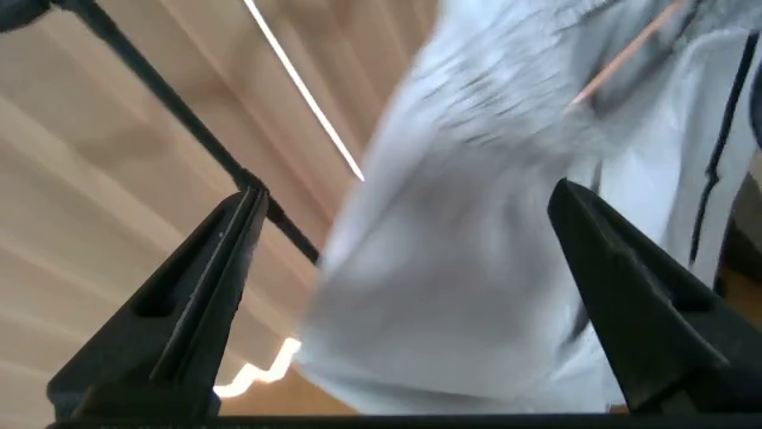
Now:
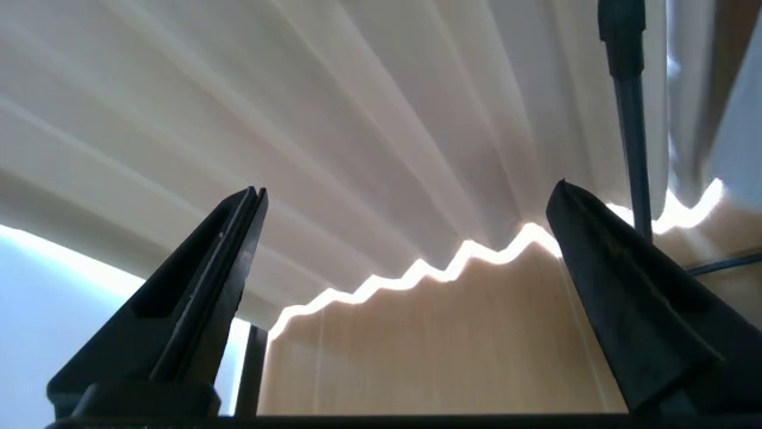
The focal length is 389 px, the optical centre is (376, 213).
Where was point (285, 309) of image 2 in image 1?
out of view
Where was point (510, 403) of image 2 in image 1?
out of view
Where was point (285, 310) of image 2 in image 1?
out of view
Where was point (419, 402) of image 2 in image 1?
out of view
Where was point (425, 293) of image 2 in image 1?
[252, 395]
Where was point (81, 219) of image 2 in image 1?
out of view
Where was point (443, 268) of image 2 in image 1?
[264, 367]
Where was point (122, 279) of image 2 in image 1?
out of view
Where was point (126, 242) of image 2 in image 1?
out of view
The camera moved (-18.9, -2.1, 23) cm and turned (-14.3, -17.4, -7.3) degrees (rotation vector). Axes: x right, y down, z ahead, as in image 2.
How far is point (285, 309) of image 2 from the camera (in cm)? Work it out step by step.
In image 1: out of view, so can't triangulate
Depth ≈ 131.4 cm
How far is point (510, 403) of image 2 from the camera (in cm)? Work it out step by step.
In image 1: out of view, so can't triangulate
Depth ≈ 90.6 cm
